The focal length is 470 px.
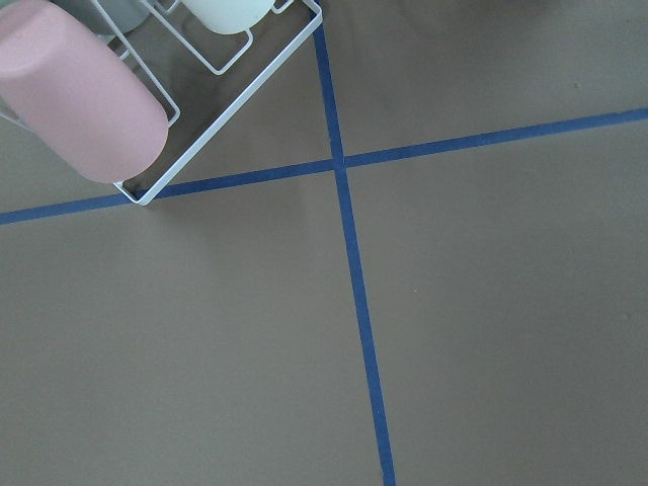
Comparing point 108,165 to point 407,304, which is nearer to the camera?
point 108,165

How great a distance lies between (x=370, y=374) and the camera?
0.380m

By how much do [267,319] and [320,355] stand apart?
0.052 meters

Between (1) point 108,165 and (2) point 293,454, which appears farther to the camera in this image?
(2) point 293,454

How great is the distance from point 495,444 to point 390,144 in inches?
10.07

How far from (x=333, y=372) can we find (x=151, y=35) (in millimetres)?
328

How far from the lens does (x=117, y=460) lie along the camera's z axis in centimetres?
38.4

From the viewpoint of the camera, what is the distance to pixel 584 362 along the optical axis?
0.372 metres

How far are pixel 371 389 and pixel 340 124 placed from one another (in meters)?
0.221

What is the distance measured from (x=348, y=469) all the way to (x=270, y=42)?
360 mm

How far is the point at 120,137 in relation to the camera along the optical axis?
31.0 centimetres

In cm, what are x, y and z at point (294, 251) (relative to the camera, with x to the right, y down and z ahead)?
(-2.5, 0.5, 39.1)

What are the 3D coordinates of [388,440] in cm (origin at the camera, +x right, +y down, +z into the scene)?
(5.1, 15.5, 37.5)

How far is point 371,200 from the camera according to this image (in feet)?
1.285

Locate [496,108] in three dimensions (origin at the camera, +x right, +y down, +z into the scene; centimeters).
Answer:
(14.3, -11.4, 39.2)

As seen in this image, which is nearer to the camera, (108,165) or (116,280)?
(108,165)

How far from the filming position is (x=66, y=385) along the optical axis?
0.392 m

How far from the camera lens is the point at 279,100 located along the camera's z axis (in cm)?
40.3

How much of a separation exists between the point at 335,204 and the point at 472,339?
156mm

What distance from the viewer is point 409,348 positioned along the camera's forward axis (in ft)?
1.247

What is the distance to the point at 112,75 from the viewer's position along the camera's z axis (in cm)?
28.9
